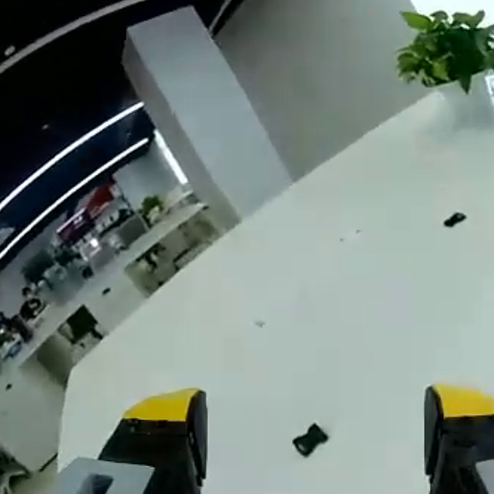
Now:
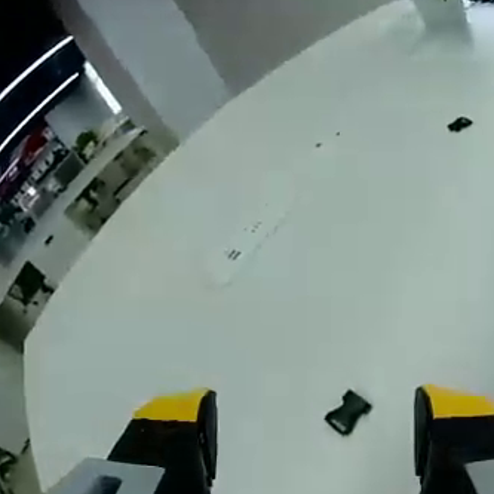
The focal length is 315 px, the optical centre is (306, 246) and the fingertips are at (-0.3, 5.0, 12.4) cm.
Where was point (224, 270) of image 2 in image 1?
[251, 334]
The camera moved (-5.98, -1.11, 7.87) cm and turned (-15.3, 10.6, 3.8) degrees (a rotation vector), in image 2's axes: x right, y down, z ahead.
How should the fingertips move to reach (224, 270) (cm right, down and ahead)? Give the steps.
Match in image 1: (251, 334)
Lens distortion: small
Corrected for the turn = (251, 334) rotated by (15.3, -10.6, -3.8) degrees = (195, 255)
Disparity in x = 195 - 224 = -29 px
Pixels from centre = 195 - 306 = -111 px
Depth = (focal length × move right - pixels from centre × move ahead) / disparity = (315 × (-5.98) - (-111) × 7.87) / (-29) = (-1883.7 - (-873.57)) / (-29) = -1010.13 / (-29) = 34.8 cm
Right of the camera ≈ -9.3 cm
Down from the camera ≈ 2.7 cm
From the fingertips = (right, down, depth) - fingertips = (-9.3, 2.7, 34.8) - (-0.3, 5.0, 12.4) = (-9.0, -2.3, 22.4) cm
If I closed now, would that point be between the fingertips? no
